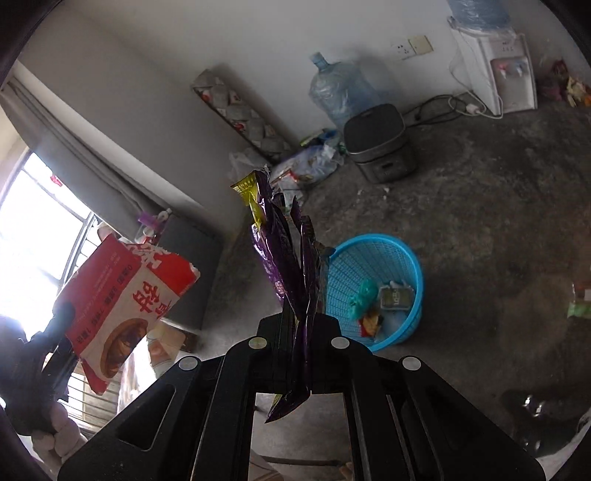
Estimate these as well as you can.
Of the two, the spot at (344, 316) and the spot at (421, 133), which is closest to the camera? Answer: The spot at (344, 316)
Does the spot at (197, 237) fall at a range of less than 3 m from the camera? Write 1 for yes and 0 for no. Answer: 1
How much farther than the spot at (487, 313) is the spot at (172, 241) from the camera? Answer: Roughly 0.686 m
